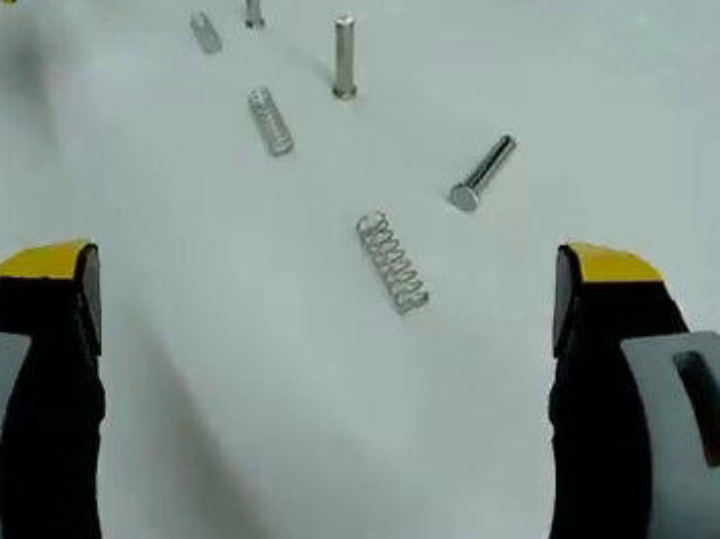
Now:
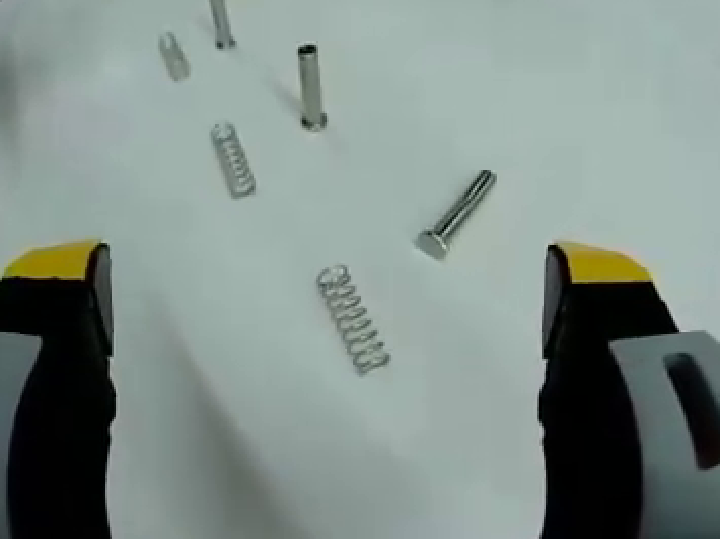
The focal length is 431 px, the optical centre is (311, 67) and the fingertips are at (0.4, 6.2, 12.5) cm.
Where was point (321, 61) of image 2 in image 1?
[353, 37]
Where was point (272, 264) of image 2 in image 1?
[312, 215]
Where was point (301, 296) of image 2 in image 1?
[339, 246]
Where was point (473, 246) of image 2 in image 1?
[498, 201]
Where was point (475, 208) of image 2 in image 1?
[500, 167]
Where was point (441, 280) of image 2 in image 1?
[470, 231]
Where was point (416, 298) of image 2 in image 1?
[450, 245]
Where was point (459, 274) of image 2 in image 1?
[486, 228]
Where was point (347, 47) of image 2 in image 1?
[373, 29]
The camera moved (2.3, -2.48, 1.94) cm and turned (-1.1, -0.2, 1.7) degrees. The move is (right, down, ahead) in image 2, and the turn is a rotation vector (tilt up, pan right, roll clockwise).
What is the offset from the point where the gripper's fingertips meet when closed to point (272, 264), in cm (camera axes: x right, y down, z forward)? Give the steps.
In image 1: (312, 215)
Lens distortion: too large to triangulate
Estimated depth ≈ 19.6 cm
Right of the camera ≈ -1.9 cm
Down from the camera ≈ 9.7 cm
Offset = (right, down, depth) - fingertips = (-1.9, 9.7, 19.6) - (0.4, 6.2, 12.5) = (-2.3, 3.5, 7.1) cm
Would the fingertips close on that exact spot? no
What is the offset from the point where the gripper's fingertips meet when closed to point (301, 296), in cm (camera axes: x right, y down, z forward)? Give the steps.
In image 1: (339, 246)
Lens distortion: too large to triangulate
Estimated depth ≈ 18.1 cm
Right of the camera ≈ -0.5 cm
Down from the camera ≈ 10.7 cm
Offset = (right, down, depth) - fingertips = (-0.5, 10.7, 18.1) - (0.4, 6.2, 12.5) = (-0.9, 4.5, 5.6) cm
Would the fingertips close on that exact spot? no
